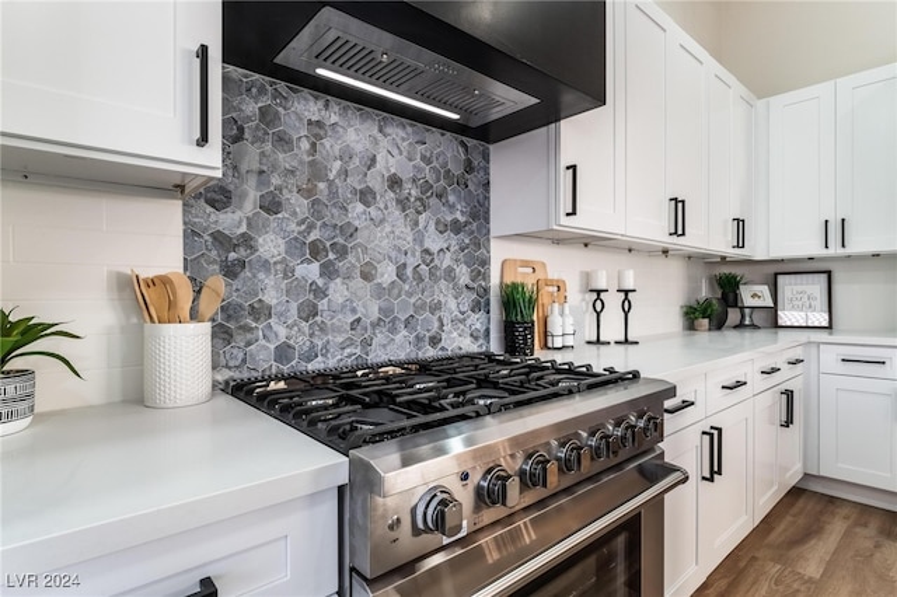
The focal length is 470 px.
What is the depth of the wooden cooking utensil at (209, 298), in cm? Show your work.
Edges: (218, 274), (203, 322)
Physical span ≈ 12.0 cm
Apparent span = √((218 - 203)² + (322 - 274)²) = 50 px
Distance = focal length × physical span / apparent span = 470 × 12.0 / 50 = 112.8 cm
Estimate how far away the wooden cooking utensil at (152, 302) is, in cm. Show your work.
Edges: (149, 276), (163, 323)
Physical span ≈ 11.2 cm
Apparent span = √((163 - 149)² + (323 - 276)²) = 49 px
Distance = focal length × physical span / apparent span = 470 × 11.2 / 49 = 107.4 cm
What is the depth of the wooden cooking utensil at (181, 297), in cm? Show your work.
Edges: (175, 271), (188, 323)
Physical span ≈ 12.1 cm
Apparent span = √((188 - 175)² + (323 - 271)²) = 54 px
Distance = focal length × physical span / apparent span = 470 × 12.1 / 54 = 105.3 cm
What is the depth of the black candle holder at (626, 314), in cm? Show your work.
Edges: (627, 290), (627, 345)
Physical span ≈ 27.6 cm
Apparent span = 345 - 290 = 55 px
Distance = focal length × physical span / apparent span = 470 × 27.6 / 55 = 235.9 cm
